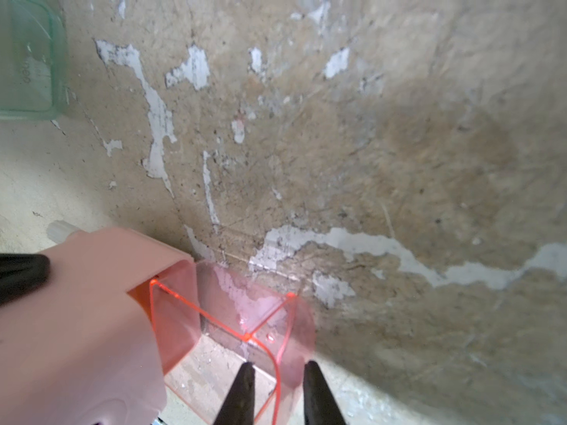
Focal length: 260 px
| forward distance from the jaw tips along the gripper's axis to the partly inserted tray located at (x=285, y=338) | 0.019 meters |
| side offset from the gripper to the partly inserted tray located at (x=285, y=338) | 0.004 meters right |
